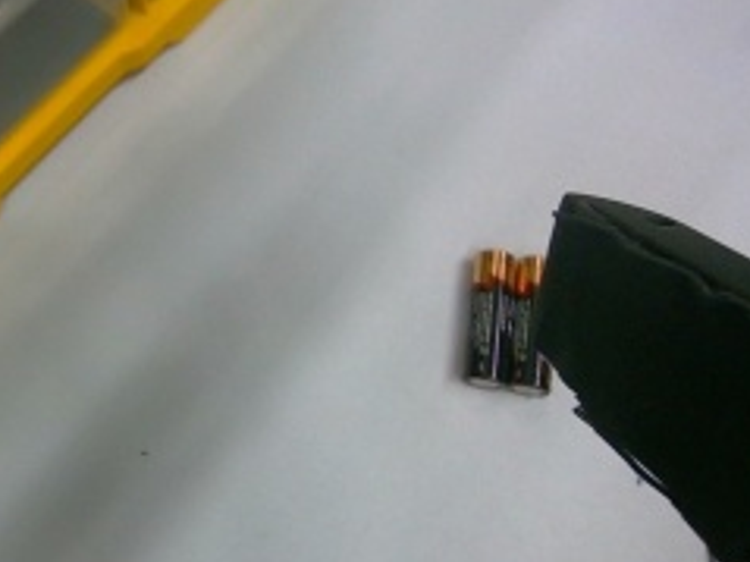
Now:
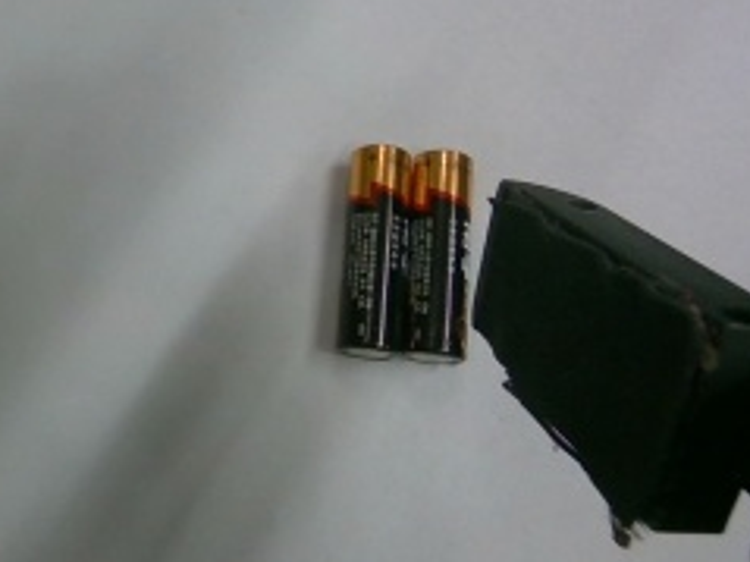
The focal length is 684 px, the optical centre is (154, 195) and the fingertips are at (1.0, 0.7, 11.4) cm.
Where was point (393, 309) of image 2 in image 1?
[503, 356]
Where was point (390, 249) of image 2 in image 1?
[501, 317]
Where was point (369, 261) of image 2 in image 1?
[487, 323]
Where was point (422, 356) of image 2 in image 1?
[520, 388]
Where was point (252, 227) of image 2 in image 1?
[406, 298]
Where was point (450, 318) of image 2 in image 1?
[540, 363]
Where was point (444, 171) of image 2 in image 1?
[538, 269]
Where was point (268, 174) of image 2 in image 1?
[417, 263]
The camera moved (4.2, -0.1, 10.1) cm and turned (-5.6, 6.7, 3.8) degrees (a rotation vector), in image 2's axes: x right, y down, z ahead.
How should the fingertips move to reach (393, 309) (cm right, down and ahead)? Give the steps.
Same point in image 1: (503, 356)
Lens distortion: small
With the camera's turn undone = (503, 356) rotated by (5.6, -6.7, -3.8) degrees = (410, 261)
Shift in y = 261 - 309 = -48 px
Pixels from centre = 261 - 195 = 66 px
Depth = (focal length · move down - pixels from centre · move ahead) / shift = (684 · (-0.1) - 66 · 10.1) / (-48) = (-68.4 - 666.6) / (-48) = -735 / (-48) = 15.3 cm
Right of the camera = (x - centre x) · depth / focal length = (393 - 154) · 15.3 / 684 = 5.3 cm
Down from the camera = (y - centre y) · depth / focal length = (309 - 195) · 15.3 / 684 = 2.6 cm
From the fingertips = (right, down, depth) - fingertips = (5.3, 2.6, 15.3) - (1.0, 0.7, 11.4) = (4.3, 1.9, 3.9) cm
Between the fingers? no
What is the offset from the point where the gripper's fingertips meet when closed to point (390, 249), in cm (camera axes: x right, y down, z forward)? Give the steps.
Same point in image 1: (501, 317)
Lens distortion: small
With the camera's turn undone = (501, 317) rotated by (5.6, -6.7, -3.8) degrees = (407, 225)
Shift in y = 225 - 249 = -24 px
Pixels from centre = 225 - 195 = 30 px
Depth = (focal length · move down - pixels from centre · move ahead) / shift = (684 · (-0.1) - 30 · 10.1) / (-24) = (-68.4 - 303) / (-24) = -371.4 / (-24) = 15.5 cm
Right of the camera = (x - centre x) · depth / focal length = (390 - 154) · 15.5 / 684 = 5.3 cm
Down from the camera = (y - centre y) · depth / focal length = (249 - 195) · 15.5 / 684 = 1.2 cm
From the fingertips = (right, down, depth) - fingertips = (5.3, 1.2, 15.5) - (1.0, 0.7, 11.4) = (4.3, 0.5, 4.1) cm
Between the fingers? no
